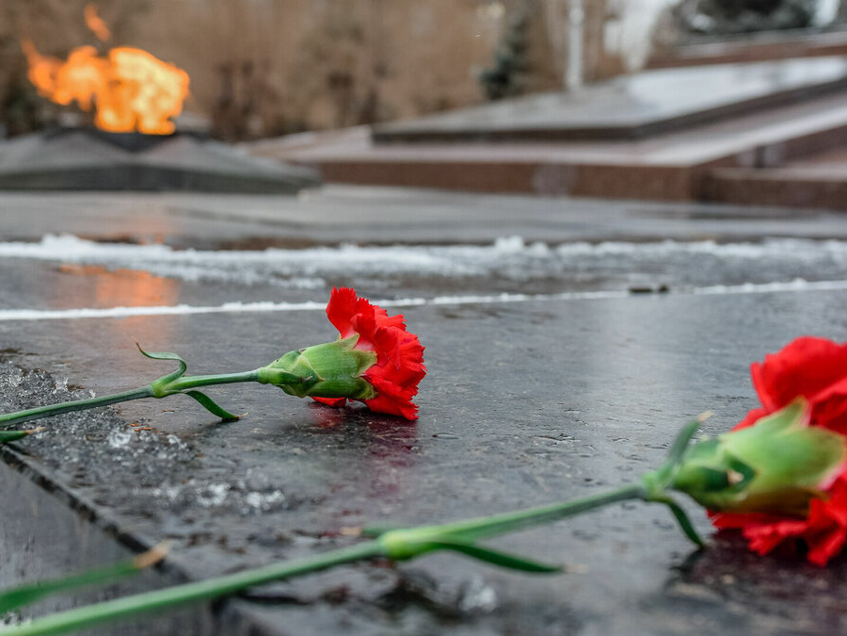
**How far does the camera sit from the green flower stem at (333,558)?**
Looks like 53.3 cm.

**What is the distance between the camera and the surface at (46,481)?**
Depth: 66.7 cm.

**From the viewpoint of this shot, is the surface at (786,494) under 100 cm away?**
yes

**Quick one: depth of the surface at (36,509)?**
About 67.6 cm.

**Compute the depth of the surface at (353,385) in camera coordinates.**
Roughly 76.1 cm from the viewpoint.

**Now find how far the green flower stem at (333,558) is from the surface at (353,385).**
That's roughly 23.3 cm.

